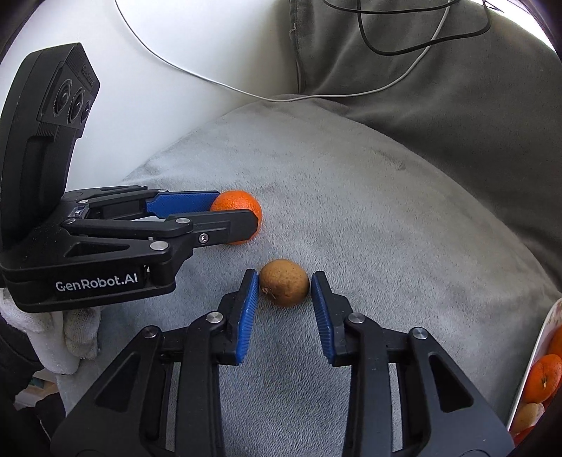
What's the camera's distance to pixel <441, 297>, in metres? No need to be exact.
0.11
What's the camera's distance to pixel <317, 297>, in metres? No need to be exact.
0.10
What's the camera's distance to the small brown fruit at <285, 287>, in metres? No need to be exact.
0.11
What's the camera's distance to pixel <237, 367>, in metres? No need to be exact.
0.10
What's the camera's distance to pixel <280, 118>, in metres? No need to be exact.
0.25
What's the camera's distance to pixel <336, 304>, in metres? No need to be exact.
0.09
is pixel <397, 244> more distant from the lens than pixel <404, 108>
Reply YES or NO.
NO
